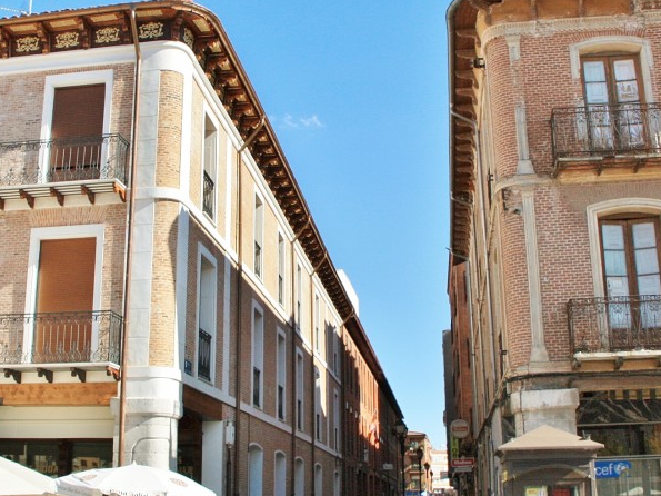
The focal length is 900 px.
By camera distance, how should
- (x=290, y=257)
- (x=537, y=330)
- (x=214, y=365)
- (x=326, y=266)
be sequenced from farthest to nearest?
(x=326, y=266) > (x=290, y=257) > (x=214, y=365) > (x=537, y=330)

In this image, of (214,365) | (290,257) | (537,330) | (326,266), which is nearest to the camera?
(537,330)

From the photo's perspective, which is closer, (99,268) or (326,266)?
(99,268)

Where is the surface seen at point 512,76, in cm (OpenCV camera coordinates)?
(348, -329, 1736)

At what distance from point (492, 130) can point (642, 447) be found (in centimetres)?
661

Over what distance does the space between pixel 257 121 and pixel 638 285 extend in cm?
1063

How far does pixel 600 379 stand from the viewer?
1574 cm

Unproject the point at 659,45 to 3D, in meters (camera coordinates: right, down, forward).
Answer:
(6.25, -3.86, 17.39)

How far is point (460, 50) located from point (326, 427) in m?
19.6

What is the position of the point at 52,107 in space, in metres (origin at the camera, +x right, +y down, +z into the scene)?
(-5.58, -2.82, 17.80)

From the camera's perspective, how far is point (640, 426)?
54.6 feet

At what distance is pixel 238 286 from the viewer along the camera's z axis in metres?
21.5

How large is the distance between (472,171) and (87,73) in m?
12.2

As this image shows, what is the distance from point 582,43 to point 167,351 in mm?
9763

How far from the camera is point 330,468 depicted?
118ft

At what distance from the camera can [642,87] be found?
17.3 metres

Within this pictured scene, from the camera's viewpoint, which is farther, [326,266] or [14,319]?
[326,266]

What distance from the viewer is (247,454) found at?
21461 millimetres

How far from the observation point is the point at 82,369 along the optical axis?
15750 mm

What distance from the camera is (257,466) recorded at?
74.4 ft

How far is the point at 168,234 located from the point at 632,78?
9.32 m

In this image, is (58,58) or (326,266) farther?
(326,266)

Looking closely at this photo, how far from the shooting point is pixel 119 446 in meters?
15.7
